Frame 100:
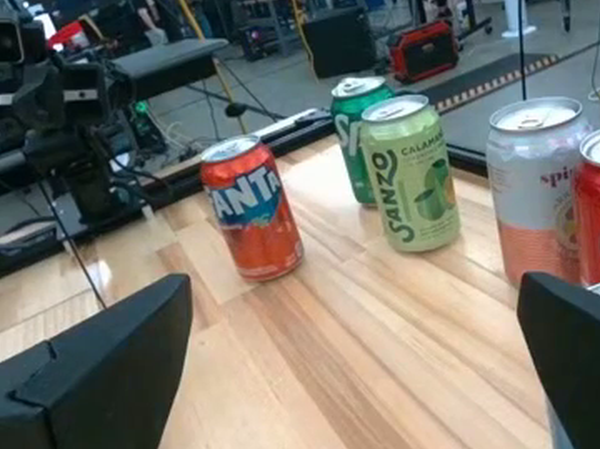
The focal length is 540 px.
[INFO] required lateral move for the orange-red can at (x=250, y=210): left
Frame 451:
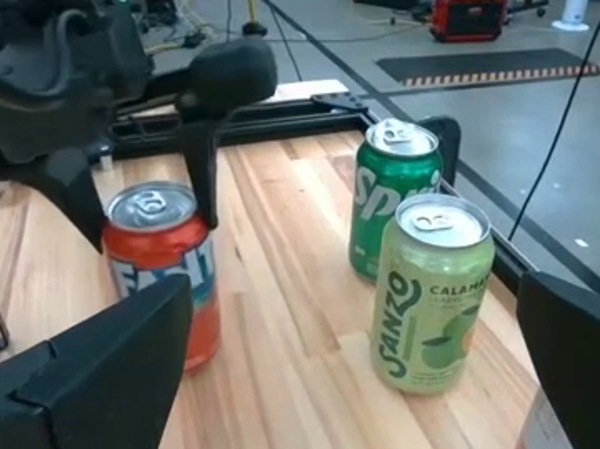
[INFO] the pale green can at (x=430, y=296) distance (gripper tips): 20.7 cm
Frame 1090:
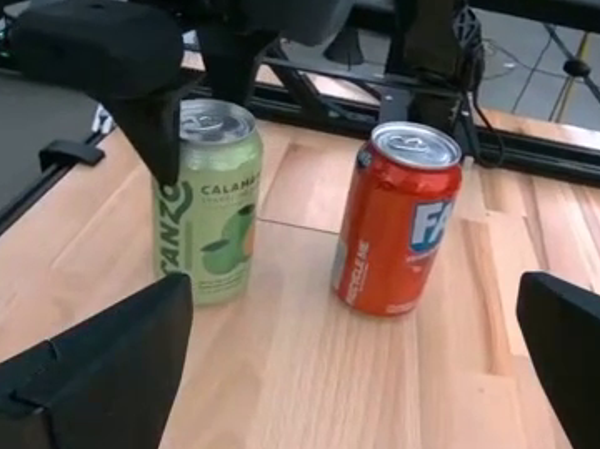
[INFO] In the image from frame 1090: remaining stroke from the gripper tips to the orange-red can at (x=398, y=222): 19.6 cm
